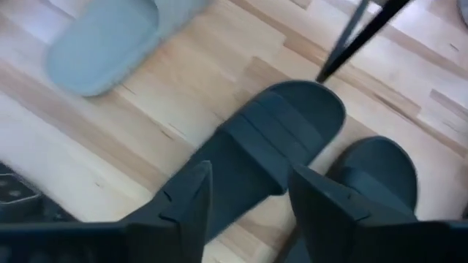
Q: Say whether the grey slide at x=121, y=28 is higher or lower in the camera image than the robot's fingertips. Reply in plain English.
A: In the camera image, the grey slide at x=121, y=28 appears higher than the robot's fingertips.
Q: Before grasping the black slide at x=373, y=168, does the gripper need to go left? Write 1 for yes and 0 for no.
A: 0
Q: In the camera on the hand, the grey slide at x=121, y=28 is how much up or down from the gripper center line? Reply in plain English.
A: In the tool frame, the up-or-down offset from the tool line to the grey slide at x=121, y=28 is 71mm up.
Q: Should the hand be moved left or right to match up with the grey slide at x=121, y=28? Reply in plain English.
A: In the photo, the grey slide at x=121, y=28 is found to the left of the gripper.
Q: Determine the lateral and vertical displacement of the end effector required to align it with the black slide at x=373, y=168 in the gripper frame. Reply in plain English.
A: In the tool frame, pointing the fingers straight at the black slide at x=373, y=168 calls for a shift of 139mm right and 69mm down.
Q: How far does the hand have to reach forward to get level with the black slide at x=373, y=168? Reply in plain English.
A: The forward distance from the fingertips along the approach axis to the black slide at x=373, y=168 is 126mm.
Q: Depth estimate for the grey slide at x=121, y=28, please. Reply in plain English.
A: The grey slide at x=121, y=28 is at a depth of 275mm.
